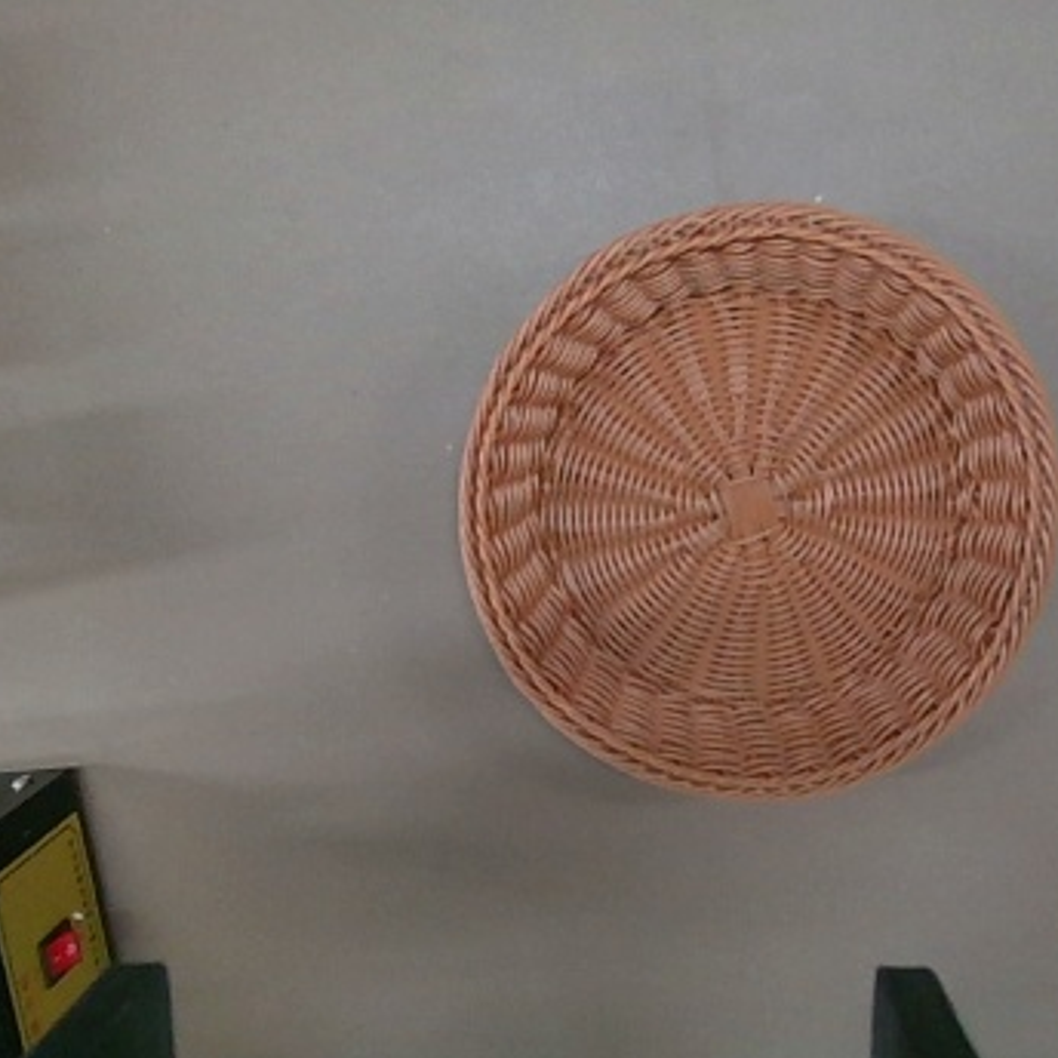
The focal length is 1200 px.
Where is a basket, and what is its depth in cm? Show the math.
Pixel: (758, 472)
Opposite edges: (462, 499), (1056, 499)
Size in the image = 1056 − 462 = 594 px
Actual size ≈ 28.8 cm
Depth = focal length × actual size ÷ size in the image = 1200 × 28.8 ÷ 594 = 58.2 cm
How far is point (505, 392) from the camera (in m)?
0.573
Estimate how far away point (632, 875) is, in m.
0.688
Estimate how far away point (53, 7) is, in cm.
59.9
